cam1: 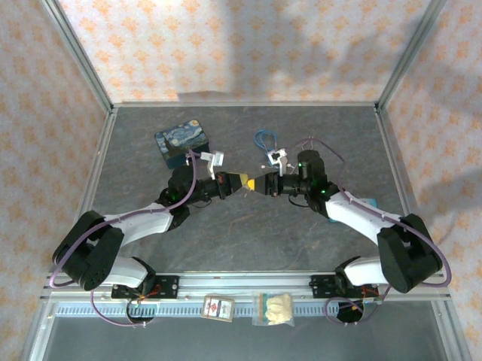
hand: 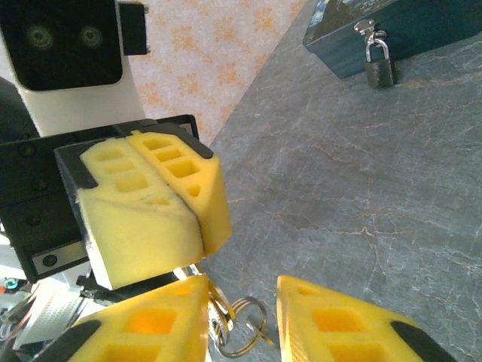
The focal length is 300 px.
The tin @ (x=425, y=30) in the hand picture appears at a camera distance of 287 millimetres.
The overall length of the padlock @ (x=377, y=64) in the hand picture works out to 52 millimetres.
